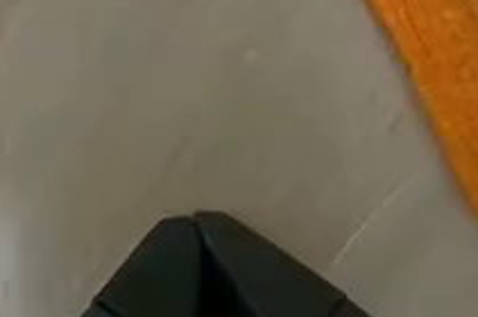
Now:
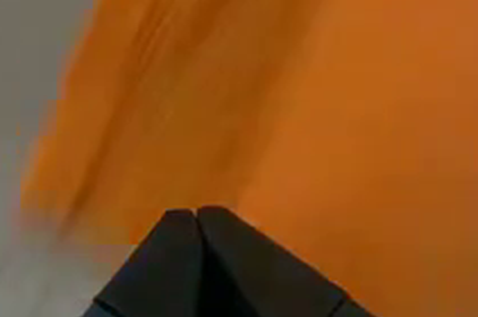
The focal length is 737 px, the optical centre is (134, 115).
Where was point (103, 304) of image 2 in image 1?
on the gripper
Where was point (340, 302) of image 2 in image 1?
on the gripper
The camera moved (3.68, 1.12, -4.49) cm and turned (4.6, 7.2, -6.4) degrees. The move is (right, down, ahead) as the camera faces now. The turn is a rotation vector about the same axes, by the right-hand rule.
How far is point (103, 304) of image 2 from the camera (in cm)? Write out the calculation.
Same point in image 1: it moves with the camera, so can't triangulate
Depth by eye ≈ 7.3 cm
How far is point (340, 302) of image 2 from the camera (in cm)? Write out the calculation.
Same point in image 1: it moves with the camera, so can't triangulate
Depth by eye ≈ 7.3 cm
